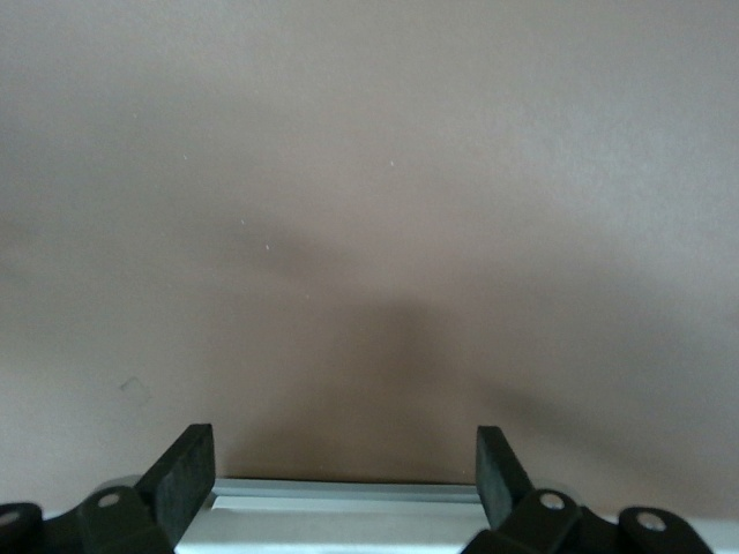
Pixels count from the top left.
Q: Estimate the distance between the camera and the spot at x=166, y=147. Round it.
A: 31cm
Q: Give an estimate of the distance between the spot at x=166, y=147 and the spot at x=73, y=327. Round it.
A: 17cm
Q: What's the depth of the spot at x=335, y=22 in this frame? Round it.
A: 28cm
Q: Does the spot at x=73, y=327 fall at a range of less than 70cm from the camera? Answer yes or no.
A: yes
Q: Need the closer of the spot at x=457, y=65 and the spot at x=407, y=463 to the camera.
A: the spot at x=457, y=65
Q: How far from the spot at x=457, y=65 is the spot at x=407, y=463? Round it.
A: 32cm
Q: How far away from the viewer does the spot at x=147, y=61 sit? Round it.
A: 29cm
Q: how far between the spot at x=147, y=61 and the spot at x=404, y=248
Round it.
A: 21cm
